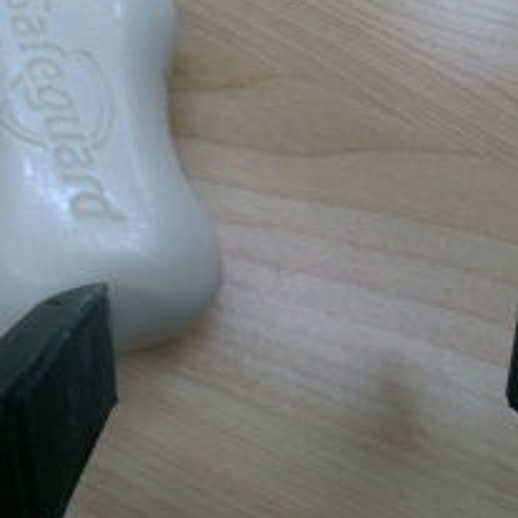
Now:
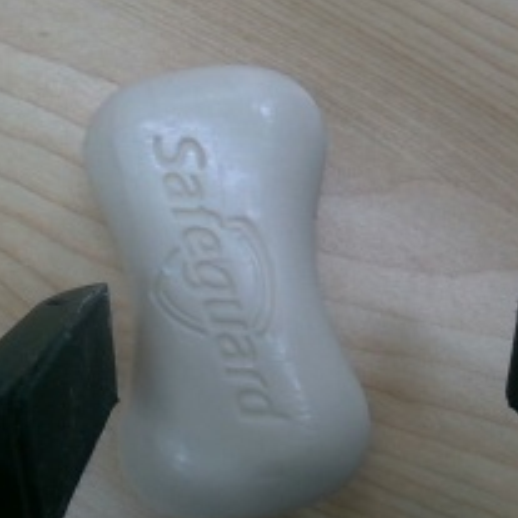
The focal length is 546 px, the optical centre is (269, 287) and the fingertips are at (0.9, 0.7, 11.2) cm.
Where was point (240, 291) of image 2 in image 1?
[80, 111]
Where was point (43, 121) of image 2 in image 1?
out of view
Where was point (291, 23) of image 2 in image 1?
out of view
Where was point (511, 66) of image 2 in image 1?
out of view
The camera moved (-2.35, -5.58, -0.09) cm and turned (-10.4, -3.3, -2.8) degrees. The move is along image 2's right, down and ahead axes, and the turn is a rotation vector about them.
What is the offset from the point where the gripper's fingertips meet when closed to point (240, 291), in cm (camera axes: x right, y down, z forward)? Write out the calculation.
Same point in image 1: (80, 111)
Lens distortion: small
Without the rotation = (80, 111) rotated by (10.4, 3.3, 2.8) degrees = (113, -11)
Shift in y = -11 - 291 = -302 px
Pixels from centre = -11 - 287 = -298 px
Depth = (focal length × move down - pixels from centre × move ahead) / shift = (546 × (-5.58) - (-298) × (-0.09)) / (-302) = (-3046.68 - 26.82) / (-302) = -3073.5 / (-302) = 10.2 cm
Right of the camera = (x - centre x) × depth / focal length = (240 - 269) × 10.2 / 546 = -0.5 cm
Down from the camera = (y - centre y) × depth / focal length = (291 - 287) × 10.2 / 546 = 0.1 cm
Offset = (right, down, depth) - fingertips = (-0.5, 0.1, 10.2) - (0.9, 0.7, 11.2) = (-1.4, -0.6, -1.0) cm
If I closed now, would that point be between the fingertips? yes
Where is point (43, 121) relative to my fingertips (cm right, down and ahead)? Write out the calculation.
Same point in image 1: out of view, so can't triangulate
Depth by eye ≈ 13.4 cm
Right of the camera = (x - centre x) × depth / focal length = (43 - 269) × 13.4 / 546 = -5.5 cm
Down from the camera = (y - centre y) × depth / focal length = (121 - 287) × 13.4 / 546 = -4.1 cm
Offset = (right, down, depth) - fingertips = (-5.5, -4.1, 13.4) - (0.9, 0.7, 11.2) = (-6.4, -4.8, 2.2) cm
If I closed now, would that point be between the fingertips? no
